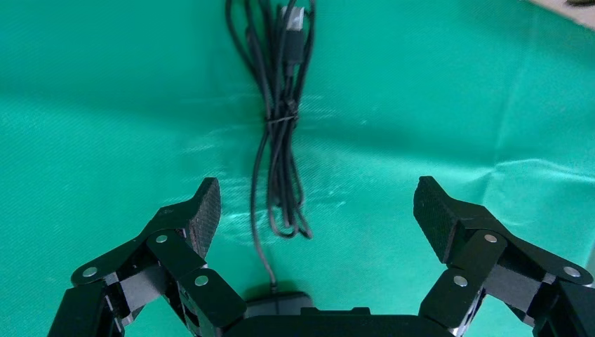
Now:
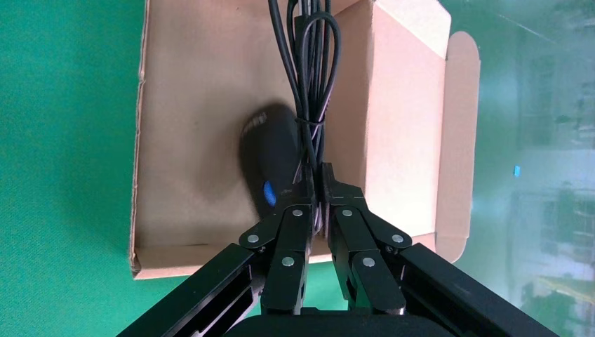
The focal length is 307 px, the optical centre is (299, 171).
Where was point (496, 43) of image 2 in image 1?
out of view
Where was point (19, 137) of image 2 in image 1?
out of view
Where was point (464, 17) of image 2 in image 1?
out of view
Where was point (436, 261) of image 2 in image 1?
on the gripper
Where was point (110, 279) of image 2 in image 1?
out of view
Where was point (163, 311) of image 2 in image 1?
on the gripper
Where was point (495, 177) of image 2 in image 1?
out of view
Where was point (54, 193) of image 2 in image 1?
out of view
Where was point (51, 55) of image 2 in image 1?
out of view
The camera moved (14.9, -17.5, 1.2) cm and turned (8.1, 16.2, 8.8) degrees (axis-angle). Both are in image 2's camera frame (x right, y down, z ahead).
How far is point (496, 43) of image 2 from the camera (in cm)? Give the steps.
Match in image 1: out of view, so can't triangulate
Depth by eye ~ 50.8 cm
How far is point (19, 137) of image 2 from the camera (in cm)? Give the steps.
Match in image 1: out of view, so can't triangulate
Depth by eye ~ 18.6 cm
